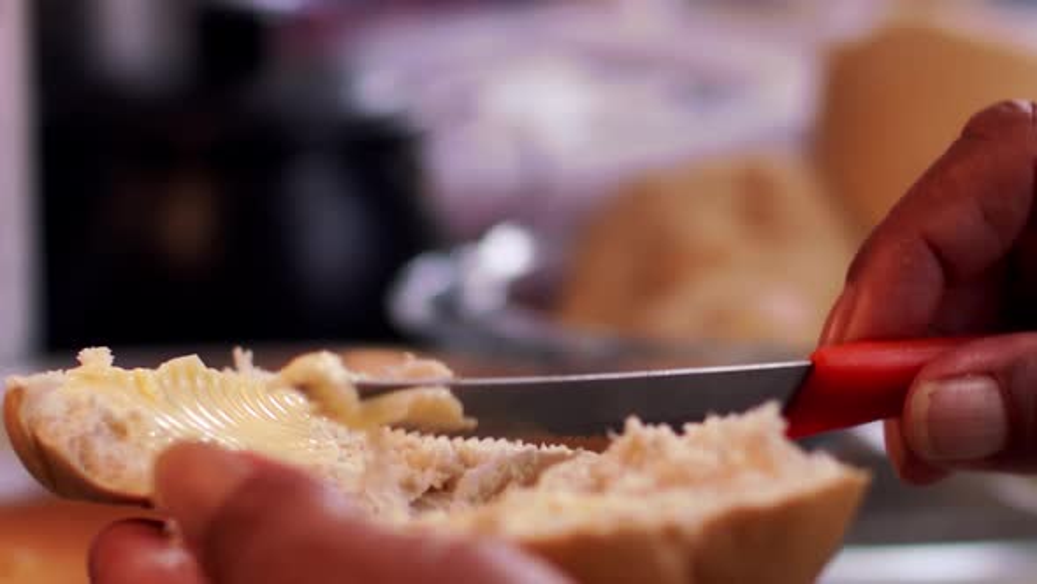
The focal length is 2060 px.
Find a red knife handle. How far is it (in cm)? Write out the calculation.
Location: (860, 382)
Endpoints: (786, 417), (971, 338)
Apparent size = sqrt((971 - 786)^2 + (417 - 338)^2) = 201 px
Real size ≈ 3.5 cm
Depth = focal length * real size / apparent size = 2060 * 3.5 / 201 = 35.9 cm
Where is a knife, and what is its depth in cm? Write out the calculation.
Location: (695, 391)
Endpoints: (362, 391), (964, 338)
Apparent size = sqrt((964 - 362)^2 + (391 - 338)^2) = 604 px
Real size ≈ 10.1 cm
Depth = focal length * real size / apparent size = 2060 * 10.1 / 604 = 34.4 cm
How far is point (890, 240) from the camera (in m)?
0.40
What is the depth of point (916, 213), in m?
0.40
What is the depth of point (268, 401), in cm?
34.4
